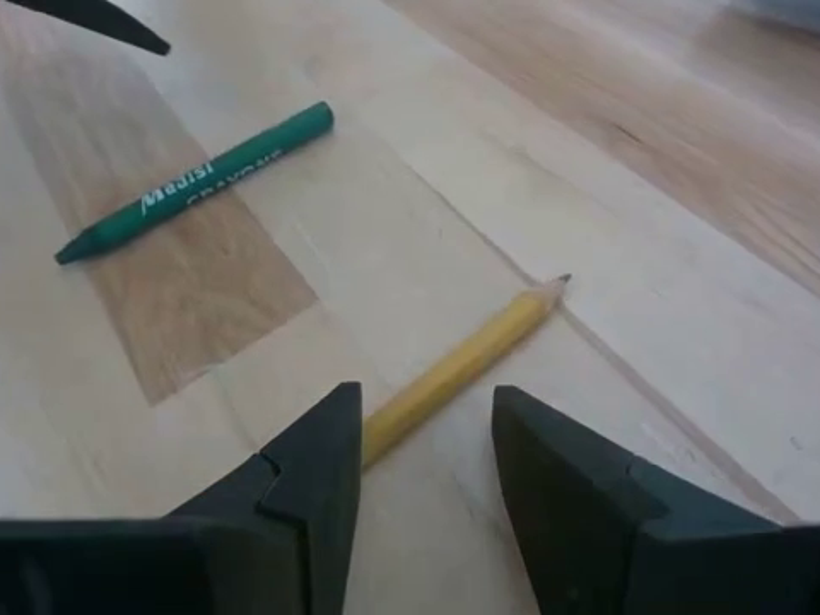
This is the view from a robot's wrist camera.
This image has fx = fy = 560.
Prompt: In which direction, rightward or leftward from the camera, would a sideways sweep of the yellow pencil at (463, 363) bring it into contact with the crayon at (197, 180)?
Response: leftward

Prompt: If my eyes are on the crayon at (197, 180) and I'm where the camera is, should I glance right or left to spot the yellow pencil at (463, 363)?
Response: right

